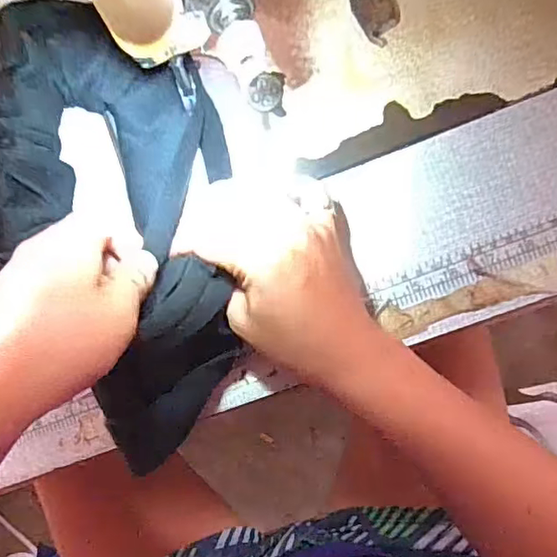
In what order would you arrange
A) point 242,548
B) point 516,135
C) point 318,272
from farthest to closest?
point 242,548
point 516,135
point 318,272

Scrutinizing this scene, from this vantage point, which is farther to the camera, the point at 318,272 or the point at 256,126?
the point at 256,126

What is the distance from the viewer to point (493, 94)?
0.396m

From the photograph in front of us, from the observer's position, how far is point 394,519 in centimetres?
44.2

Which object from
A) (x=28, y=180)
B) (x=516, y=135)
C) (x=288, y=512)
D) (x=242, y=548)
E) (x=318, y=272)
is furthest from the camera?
(x=288, y=512)

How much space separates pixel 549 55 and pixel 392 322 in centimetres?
19.9

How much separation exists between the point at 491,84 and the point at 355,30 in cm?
9.7

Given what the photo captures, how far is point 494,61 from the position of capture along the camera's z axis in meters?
0.402

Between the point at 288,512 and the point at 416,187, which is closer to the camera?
the point at 416,187

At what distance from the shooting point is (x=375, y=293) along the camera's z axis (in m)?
0.370

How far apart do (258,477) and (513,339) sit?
59.2cm

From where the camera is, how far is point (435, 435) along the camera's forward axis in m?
0.301

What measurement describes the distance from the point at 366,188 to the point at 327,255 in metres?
0.097

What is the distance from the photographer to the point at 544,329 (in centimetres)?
107.9

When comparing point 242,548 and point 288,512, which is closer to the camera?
point 242,548

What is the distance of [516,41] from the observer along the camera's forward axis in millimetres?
405

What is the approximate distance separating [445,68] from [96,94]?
0.774 ft

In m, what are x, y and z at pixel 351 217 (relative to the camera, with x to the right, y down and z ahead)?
(0.048, -0.036, 0.383)

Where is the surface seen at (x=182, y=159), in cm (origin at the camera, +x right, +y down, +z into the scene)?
(-6.3, -7.1, 36.4)

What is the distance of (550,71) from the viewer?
1.298ft

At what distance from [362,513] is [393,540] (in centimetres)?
4.1

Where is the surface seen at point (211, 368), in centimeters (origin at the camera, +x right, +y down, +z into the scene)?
(-4.4, 6.0, 33.7)

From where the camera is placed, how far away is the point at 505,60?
15.81 inches
